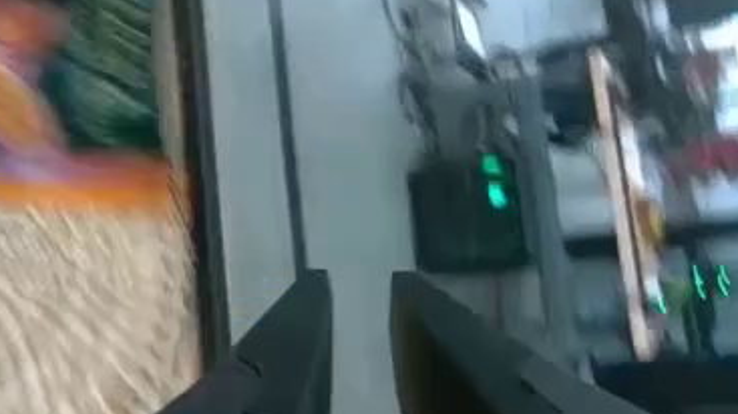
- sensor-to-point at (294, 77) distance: 2.24 metres
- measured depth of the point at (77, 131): 0.12 metres
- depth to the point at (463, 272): 2.82 metres
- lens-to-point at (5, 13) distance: 0.12 metres
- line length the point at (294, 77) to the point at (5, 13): 2.17 metres
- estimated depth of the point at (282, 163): 2.11 metres
